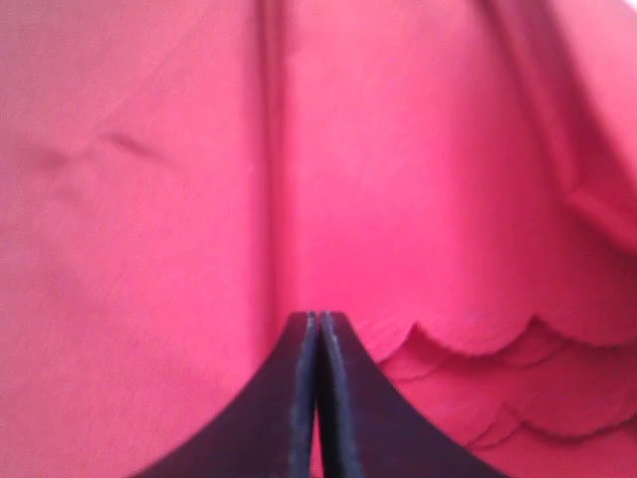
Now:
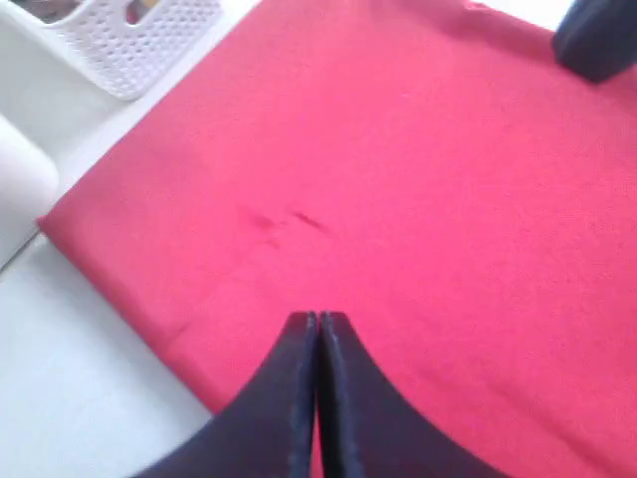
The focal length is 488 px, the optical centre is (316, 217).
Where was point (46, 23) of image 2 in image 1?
out of view
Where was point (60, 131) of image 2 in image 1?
out of view
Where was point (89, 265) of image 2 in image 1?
out of view
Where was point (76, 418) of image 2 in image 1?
out of view
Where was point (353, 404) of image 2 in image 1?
on the gripper
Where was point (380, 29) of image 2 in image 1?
out of view
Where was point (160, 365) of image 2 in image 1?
out of view
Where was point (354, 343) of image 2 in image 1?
on the gripper
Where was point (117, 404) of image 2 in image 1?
out of view
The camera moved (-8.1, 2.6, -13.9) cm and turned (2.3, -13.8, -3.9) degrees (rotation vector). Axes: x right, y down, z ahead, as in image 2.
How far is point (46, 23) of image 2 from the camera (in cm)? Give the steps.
Match in image 1: out of view, so can't triangulate
Depth: about 32.9 cm
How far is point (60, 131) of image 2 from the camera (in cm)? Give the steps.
Match in image 1: out of view, so can't triangulate
Depth: about 39.9 cm
